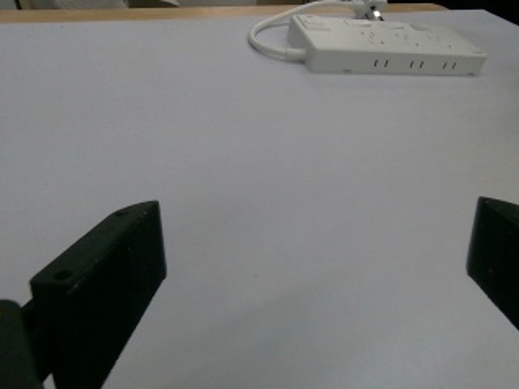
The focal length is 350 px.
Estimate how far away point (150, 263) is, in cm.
8.8
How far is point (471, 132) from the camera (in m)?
0.317
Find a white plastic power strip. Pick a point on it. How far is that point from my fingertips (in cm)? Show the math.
Where the fingertips would meet: at (309, 218), depth ≈ 11.4 cm
White plastic power strip: at (349, 44), depth ≈ 35.6 cm
Forward = object depth - fingertip depth = 35.6 - 11.4 = 24.2 cm
Right of the fingertips ≈ 6.2 cm
Down from the fingertips ≈ -16.0 cm
Straight-line distance = sqrt(forward^2 + right^2 + down^2) = sqrt(24.2^2 + 6.2^2 + (-16.0)^2) = 29.7 cm
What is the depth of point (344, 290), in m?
0.181
